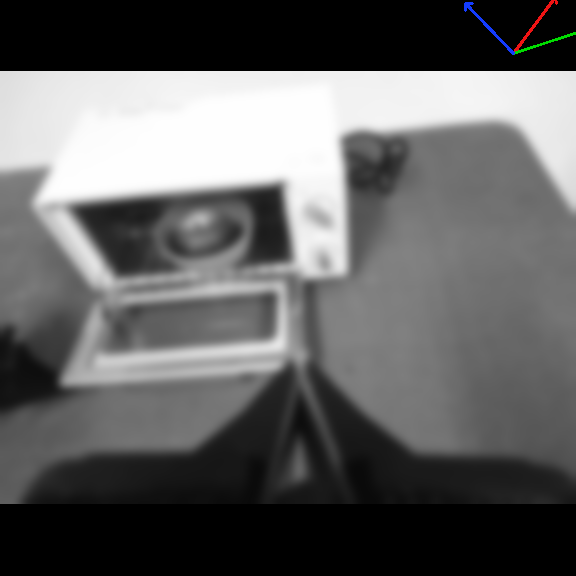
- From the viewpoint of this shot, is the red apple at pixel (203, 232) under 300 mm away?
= no
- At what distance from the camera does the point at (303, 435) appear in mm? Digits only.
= 113
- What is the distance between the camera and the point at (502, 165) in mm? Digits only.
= 766
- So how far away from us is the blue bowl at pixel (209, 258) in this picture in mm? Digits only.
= 508
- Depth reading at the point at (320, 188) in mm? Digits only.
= 493
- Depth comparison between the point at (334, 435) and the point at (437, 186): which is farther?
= point at (437, 186)
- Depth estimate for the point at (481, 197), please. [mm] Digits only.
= 720
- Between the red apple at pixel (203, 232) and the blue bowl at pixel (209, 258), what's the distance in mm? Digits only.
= 38
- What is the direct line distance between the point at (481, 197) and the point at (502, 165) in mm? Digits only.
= 100
